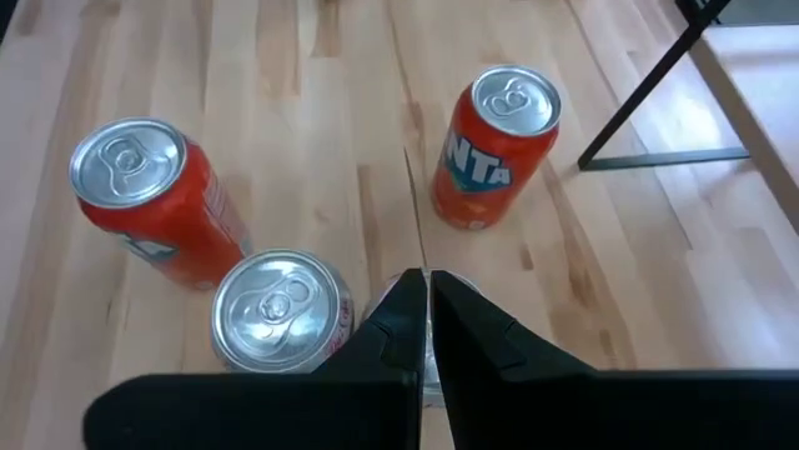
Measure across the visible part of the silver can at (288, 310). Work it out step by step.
True size ≈ 6.0 cm
Edge pixels: (212, 310), (352, 310)
Size in the image = 352 - 212 = 140 px
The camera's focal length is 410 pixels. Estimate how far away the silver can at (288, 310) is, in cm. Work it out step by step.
Distance = focal length × true size / size in the image = 410 × 6.0 / 140 = 17.6 cm
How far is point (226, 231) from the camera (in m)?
0.255
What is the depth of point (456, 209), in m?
0.306
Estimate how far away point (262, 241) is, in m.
0.315
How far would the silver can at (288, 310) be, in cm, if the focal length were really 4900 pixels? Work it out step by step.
Distance = focal length × true size / size in the image = 4900 × 6.0 / 140 = 210.0 cm
